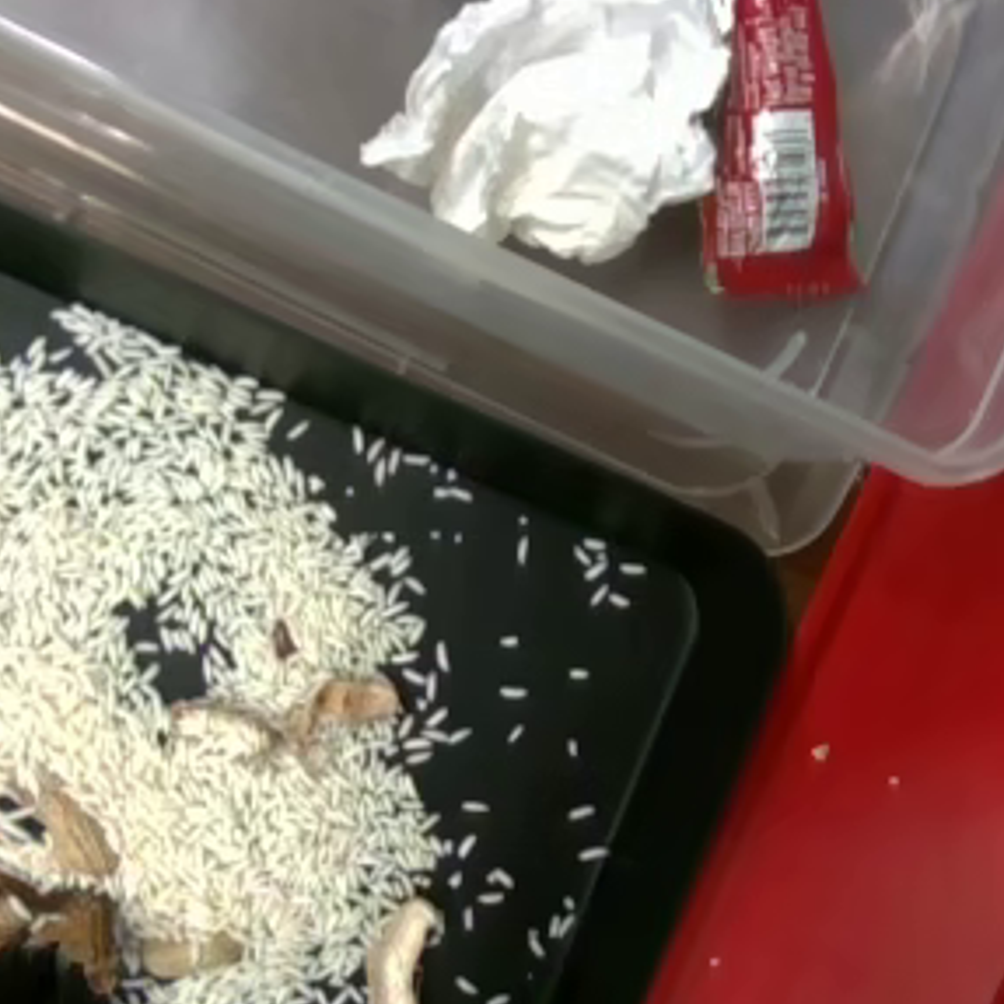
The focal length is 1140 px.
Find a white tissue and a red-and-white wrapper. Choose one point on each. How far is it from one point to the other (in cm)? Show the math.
White tissue: at (550, 134), depth ≈ 25.9 cm
Red-and-white wrapper: at (774, 211), depth ≈ 27.8 cm
Difference across the image ≈ 5.4 cm
Depth difference = 27.8 - 25.9 = 1.9 cm
Straight-line distance = √(difference across the image² + depth difference²) = √(5.4² + 1.9²) = 5.7 cm
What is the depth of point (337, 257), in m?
0.270
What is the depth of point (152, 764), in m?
0.268
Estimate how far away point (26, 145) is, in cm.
25.7
